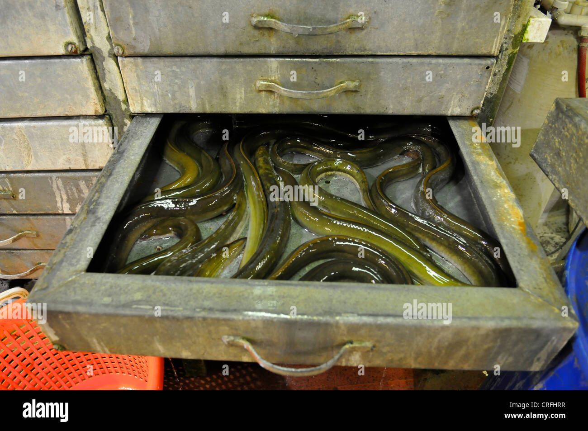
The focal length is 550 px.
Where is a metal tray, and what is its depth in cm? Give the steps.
Pixel: (317, 304)
Edge pixels: (37, 283), (568, 304)
Size in the image = √((568 − 37)² + (304 − 283)²) = 531 px
Physical size ≈ 54.5 cm
Depth = focal length × physical size ÷ size in the image = 550 × 54.5 ÷ 531 = 56.5 cm
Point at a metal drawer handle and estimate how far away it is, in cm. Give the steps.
Pixel: (295, 370)
Edge pixels: (222, 341), (370, 349)
Size in the image = √((370 − 222)² + (349 − 341)²) = 148 px
Physical size ≈ 15.1 cm
Depth = focal length × physical size ÷ size in the image = 550 × 15.1 ÷ 148 = 56.1 cm
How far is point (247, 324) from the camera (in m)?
0.554
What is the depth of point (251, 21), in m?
0.684
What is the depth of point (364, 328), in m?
0.552
